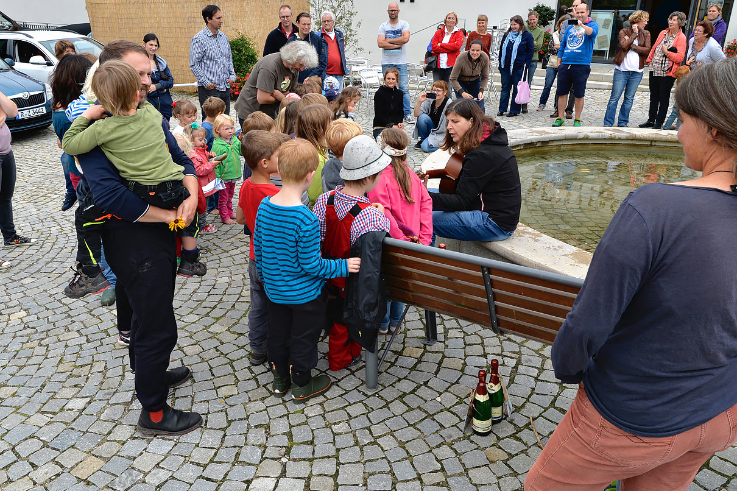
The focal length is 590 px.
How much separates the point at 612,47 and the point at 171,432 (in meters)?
17.6

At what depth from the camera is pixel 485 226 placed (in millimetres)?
4387

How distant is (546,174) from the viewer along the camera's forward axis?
729 centimetres

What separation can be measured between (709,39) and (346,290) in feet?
29.9

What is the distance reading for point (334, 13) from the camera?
727 inches

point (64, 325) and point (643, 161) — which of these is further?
point (643, 161)

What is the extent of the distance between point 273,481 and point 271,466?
11 cm

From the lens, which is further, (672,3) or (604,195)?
(672,3)

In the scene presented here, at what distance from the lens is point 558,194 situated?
6.56 metres

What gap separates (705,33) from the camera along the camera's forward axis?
9519mm

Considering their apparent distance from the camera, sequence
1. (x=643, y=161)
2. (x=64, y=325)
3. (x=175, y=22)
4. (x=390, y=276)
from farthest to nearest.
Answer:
(x=175, y=22) > (x=643, y=161) > (x=64, y=325) > (x=390, y=276)

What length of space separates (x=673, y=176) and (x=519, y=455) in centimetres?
535

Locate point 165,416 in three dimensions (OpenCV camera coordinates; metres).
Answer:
(-1.15, 0.97, 3.33)

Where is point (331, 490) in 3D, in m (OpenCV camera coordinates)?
(-0.18, 1.22, 2.94)

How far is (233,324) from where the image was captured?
4.59m

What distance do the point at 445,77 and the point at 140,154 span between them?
1020 centimetres

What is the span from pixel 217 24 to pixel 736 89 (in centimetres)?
838

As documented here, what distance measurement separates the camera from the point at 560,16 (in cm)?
1698

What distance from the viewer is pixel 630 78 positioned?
1057 centimetres

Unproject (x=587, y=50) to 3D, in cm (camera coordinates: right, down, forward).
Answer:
(391, -349, 1067)

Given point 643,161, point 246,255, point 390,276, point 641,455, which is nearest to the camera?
point 641,455

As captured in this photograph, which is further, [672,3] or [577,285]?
[672,3]

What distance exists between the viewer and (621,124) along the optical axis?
35.2 feet
